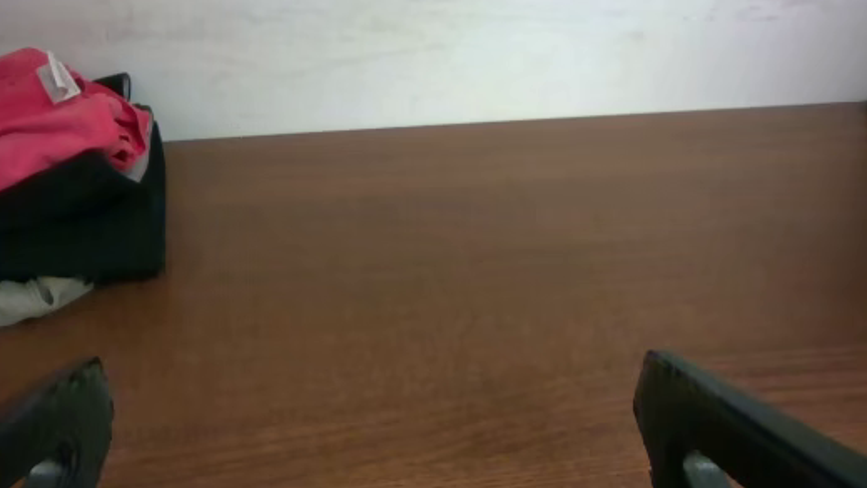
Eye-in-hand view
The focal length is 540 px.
How distant is the dark garment seen at [72, 224] from the gripper fingertips? approximately 35.6 centimetres
How distant is the white cloth seen at [10, 303] from the gripper fingertips? approximately 33.6 centimetres
